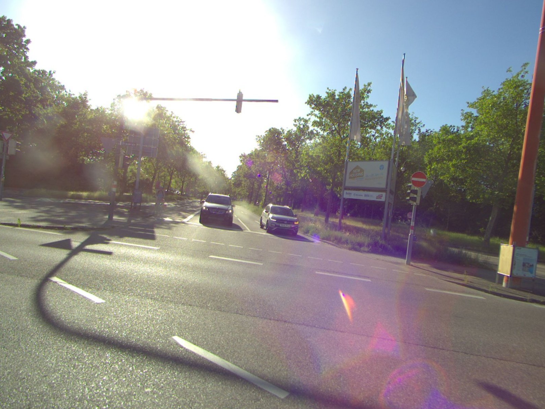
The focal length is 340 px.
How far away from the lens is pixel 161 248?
9.33 m

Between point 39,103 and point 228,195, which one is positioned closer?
point 228,195

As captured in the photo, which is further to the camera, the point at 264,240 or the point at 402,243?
the point at 402,243

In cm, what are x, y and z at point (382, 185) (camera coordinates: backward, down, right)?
(-1836, -101, 605)

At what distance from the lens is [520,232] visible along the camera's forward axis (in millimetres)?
10132

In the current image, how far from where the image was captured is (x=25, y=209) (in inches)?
599

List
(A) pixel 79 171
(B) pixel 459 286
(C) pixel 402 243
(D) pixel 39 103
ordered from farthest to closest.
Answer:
(A) pixel 79 171 > (D) pixel 39 103 > (C) pixel 402 243 > (B) pixel 459 286

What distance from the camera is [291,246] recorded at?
13730 mm

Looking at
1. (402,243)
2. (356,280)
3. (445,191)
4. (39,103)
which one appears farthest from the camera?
(445,191)

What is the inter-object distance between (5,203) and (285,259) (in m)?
14.5

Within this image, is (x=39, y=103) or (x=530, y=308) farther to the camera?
(x=39, y=103)

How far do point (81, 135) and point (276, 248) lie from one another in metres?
38.2

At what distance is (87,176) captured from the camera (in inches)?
1715

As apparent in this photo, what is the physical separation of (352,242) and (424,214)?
5287cm

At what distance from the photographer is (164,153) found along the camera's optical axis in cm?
4172

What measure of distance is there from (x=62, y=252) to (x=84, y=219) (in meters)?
7.76

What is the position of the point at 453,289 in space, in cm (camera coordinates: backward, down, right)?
(-888, 221, 489)

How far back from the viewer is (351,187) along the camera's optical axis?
20121 millimetres

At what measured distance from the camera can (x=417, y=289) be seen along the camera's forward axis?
8.18m

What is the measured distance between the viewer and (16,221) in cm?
1154

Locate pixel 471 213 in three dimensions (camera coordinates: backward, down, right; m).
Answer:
(-50.73, 1.28, 30.57)

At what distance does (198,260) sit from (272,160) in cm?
3273

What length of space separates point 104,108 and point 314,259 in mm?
33450
